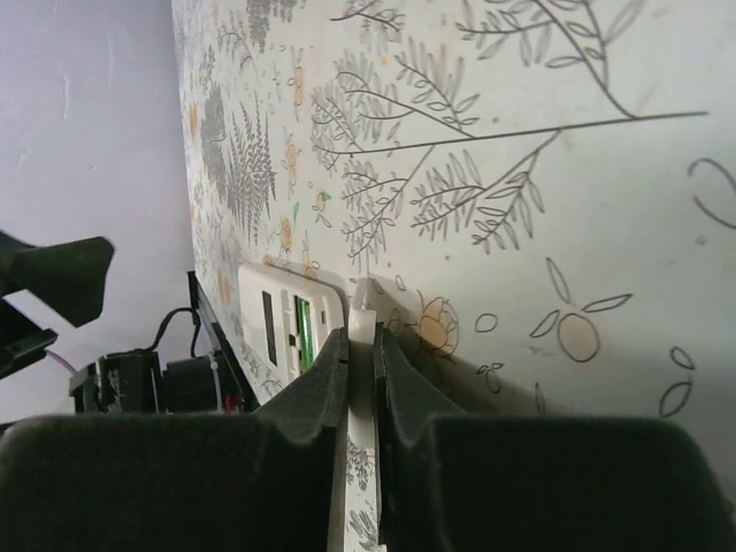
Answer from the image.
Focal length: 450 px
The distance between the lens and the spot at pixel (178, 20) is 55.4 centimeters.
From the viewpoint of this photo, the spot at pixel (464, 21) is 10.2 centimeters away.
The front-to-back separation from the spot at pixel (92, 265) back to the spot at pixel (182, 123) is 33.8 centimeters.
